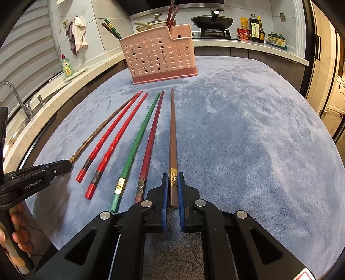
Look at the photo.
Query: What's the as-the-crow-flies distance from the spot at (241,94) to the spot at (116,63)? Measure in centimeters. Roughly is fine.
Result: 74
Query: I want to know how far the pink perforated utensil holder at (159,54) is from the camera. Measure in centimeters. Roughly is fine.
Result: 27
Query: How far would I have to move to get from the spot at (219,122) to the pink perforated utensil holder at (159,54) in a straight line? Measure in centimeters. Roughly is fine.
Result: 23
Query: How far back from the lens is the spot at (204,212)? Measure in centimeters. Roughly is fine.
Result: 7
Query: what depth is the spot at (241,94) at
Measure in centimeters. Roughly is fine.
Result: 21
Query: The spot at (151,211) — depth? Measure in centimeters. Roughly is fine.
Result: 7
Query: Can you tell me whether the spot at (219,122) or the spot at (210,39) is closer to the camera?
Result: spot at (219,122)
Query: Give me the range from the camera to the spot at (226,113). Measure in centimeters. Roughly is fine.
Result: 18
